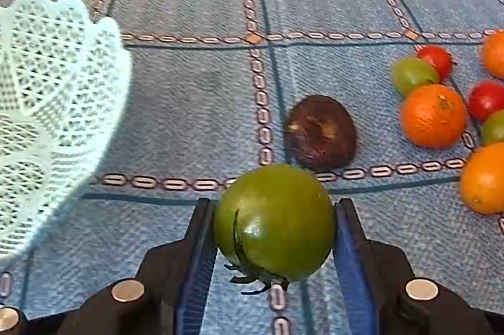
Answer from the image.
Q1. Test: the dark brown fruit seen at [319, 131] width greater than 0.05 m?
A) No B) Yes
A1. A

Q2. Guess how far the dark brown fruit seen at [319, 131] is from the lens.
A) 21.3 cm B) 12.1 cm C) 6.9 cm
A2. A

